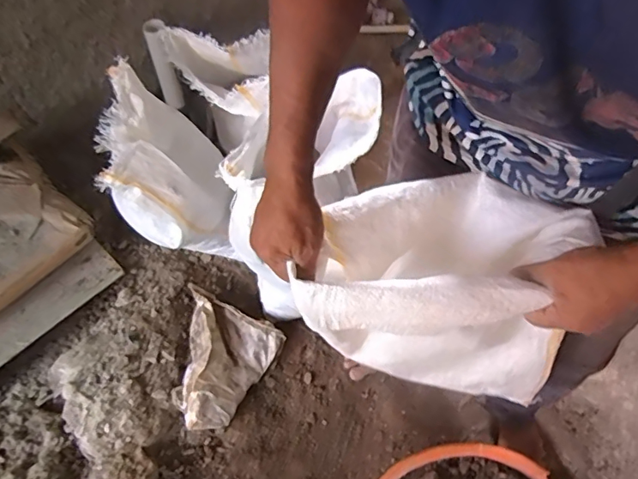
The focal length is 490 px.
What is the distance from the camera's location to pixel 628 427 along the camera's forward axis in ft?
3.542

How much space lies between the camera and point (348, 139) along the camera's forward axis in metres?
0.904

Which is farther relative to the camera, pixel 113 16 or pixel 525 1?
pixel 113 16

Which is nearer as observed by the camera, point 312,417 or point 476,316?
point 476,316

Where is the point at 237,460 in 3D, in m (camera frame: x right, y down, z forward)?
(-0.175, 0.472, 1.045)

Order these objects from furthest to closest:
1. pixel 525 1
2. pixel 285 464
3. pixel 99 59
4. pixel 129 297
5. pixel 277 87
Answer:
pixel 99 59 > pixel 129 297 > pixel 285 464 > pixel 277 87 > pixel 525 1

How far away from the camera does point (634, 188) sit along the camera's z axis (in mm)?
467

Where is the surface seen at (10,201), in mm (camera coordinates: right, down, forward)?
(-679, -84, 1065)

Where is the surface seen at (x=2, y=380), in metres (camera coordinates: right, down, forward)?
(-0.699, 0.311, 1.069)

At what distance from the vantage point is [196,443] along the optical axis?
1.051 metres

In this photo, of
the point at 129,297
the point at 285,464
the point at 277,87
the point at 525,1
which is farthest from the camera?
the point at 129,297

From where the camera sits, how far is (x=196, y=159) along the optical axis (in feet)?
3.542

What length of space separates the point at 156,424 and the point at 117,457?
9.1 centimetres

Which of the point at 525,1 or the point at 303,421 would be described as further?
the point at 303,421

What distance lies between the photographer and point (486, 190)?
0.575 meters

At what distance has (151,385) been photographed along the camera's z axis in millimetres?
1048

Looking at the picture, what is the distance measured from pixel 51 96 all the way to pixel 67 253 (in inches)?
17.19

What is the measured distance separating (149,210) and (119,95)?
8.72 inches

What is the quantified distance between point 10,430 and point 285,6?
1.027 metres

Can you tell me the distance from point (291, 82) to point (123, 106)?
0.589m

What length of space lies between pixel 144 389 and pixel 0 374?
32.9 centimetres

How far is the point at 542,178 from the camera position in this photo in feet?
1.690

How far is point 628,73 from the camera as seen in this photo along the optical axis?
251 mm
